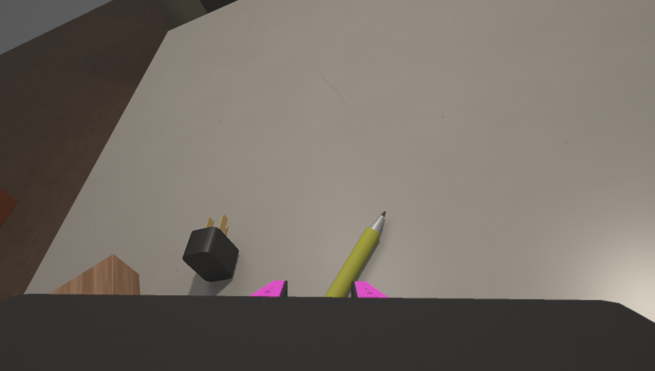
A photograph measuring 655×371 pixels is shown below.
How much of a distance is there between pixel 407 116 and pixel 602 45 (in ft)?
0.50

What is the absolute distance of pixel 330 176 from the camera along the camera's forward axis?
35.8 centimetres

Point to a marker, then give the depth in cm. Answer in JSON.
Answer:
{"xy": [356, 259], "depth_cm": 28.0}

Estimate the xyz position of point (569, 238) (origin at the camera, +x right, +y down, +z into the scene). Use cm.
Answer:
(13.3, 2.9, 24.5)

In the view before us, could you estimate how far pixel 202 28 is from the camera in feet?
2.40

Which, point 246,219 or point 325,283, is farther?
point 246,219

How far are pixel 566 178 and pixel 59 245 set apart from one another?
18.12 inches

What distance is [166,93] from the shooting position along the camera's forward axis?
60.9cm

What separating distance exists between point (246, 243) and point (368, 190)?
0.10 metres

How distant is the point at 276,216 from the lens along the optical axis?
352mm

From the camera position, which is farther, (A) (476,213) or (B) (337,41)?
(B) (337,41)

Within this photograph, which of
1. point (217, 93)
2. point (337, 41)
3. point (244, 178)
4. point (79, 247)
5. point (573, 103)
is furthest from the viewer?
point (217, 93)

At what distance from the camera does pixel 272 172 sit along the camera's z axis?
393 mm

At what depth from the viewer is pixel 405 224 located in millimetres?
296

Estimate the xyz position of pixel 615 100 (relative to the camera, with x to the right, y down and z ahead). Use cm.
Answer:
(19.2, -5.7, 29.7)

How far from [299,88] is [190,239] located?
0.22m

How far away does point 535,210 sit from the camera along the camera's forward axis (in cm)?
26.5

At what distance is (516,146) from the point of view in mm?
304

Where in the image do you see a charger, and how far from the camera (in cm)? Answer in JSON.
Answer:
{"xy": [212, 252], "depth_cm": 30.5}
